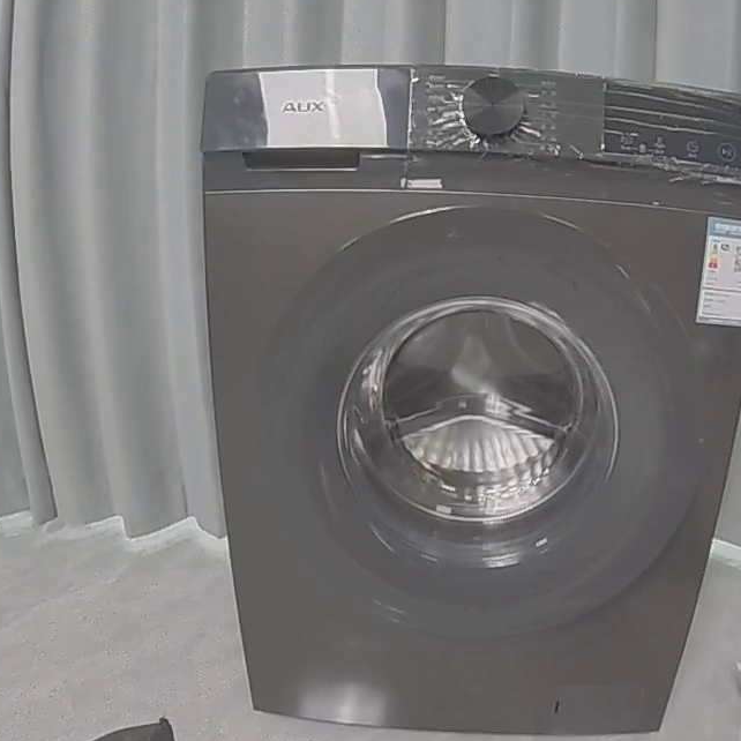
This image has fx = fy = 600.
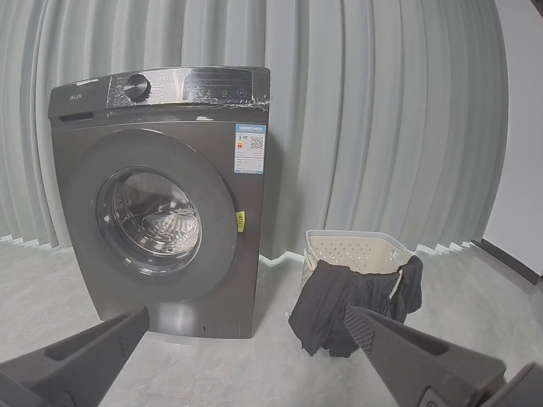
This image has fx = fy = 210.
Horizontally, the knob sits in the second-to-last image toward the right.
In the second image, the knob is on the left.
